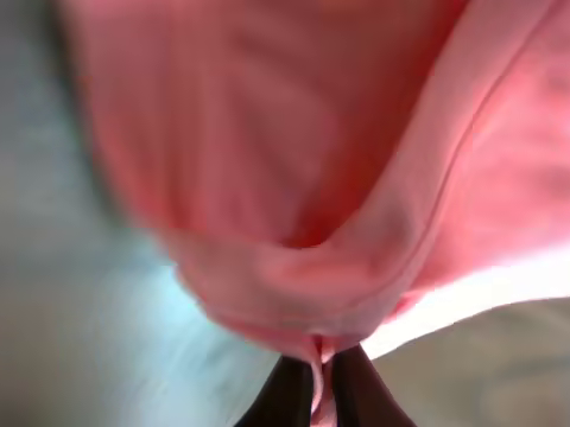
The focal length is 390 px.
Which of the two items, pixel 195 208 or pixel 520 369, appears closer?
pixel 195 208

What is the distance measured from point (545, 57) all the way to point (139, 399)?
0.147 metres

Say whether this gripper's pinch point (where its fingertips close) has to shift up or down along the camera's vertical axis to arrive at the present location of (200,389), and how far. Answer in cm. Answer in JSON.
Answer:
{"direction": "down", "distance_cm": 2.1}

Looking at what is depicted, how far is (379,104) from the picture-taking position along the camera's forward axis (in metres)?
0.090

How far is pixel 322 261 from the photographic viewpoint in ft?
0.328

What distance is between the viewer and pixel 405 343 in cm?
12.7

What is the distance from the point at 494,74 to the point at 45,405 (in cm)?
15.0

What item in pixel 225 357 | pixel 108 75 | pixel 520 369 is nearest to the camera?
pixel 108 75

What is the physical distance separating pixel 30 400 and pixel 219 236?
74 mm

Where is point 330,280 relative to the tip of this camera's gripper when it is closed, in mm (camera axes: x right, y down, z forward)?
(3, -16, 5)

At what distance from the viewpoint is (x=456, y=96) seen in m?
0.091

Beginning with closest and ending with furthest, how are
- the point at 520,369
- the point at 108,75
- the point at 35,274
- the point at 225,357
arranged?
the point at 108,75 < the point at 35,274 < the point at 225,357 < the point at 520,369

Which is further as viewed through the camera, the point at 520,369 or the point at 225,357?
the point at 520,369

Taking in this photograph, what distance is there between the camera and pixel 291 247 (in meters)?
0.099

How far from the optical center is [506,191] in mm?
107

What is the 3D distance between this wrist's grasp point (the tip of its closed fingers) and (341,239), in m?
0.028

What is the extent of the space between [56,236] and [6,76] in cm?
3.4

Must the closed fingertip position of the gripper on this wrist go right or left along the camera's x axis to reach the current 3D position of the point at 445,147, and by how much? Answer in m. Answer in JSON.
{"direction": "right", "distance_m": 0.033}

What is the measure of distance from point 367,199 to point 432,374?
0.085 metres

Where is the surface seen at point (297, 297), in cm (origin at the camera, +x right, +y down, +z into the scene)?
(0.3, 2.1, 9.9)

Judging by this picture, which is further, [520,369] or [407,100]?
[520,369]

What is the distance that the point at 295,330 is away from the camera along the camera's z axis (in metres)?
0.100

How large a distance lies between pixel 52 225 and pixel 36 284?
0.057 feet

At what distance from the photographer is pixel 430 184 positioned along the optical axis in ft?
0.321

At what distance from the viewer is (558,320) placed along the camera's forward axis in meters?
0.138

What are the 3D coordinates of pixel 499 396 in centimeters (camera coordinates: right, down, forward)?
(9.4, 8.1, 15.9)

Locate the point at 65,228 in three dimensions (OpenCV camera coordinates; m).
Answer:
(-0.046, 0.003, 0.086)
